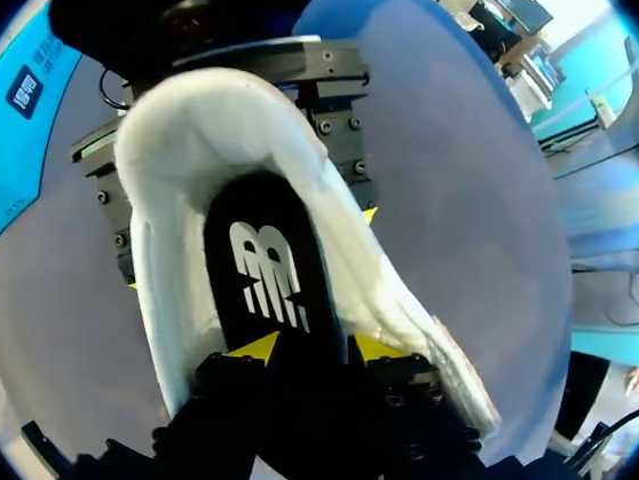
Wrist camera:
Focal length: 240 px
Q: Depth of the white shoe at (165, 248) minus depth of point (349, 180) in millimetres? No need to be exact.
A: -34 mm
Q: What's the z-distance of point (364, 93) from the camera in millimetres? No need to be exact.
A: 84 mm
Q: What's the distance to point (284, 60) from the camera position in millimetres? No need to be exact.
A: 70 mm
